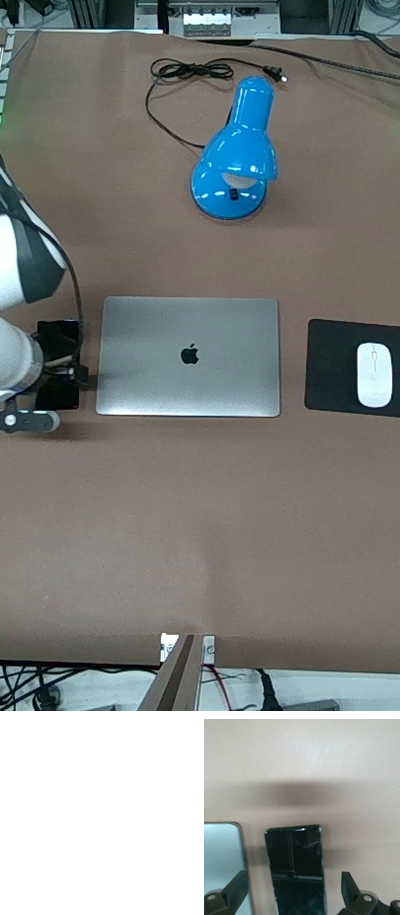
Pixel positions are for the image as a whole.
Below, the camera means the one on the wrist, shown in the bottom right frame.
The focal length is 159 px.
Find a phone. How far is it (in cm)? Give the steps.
Pixel: (296, 858)
Edge pixels: (271, 873), (323, 869)
Size in the image = √((323 − 271)² + (873 − 869)²) = 52 px
Actual size ≈ 6.7 cm
Depth = focal length × actual size / size in the image = 159 × 6.7 / 52 = 20.5 cm
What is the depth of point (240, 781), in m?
0.184
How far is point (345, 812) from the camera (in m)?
0.189
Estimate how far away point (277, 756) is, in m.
0.175
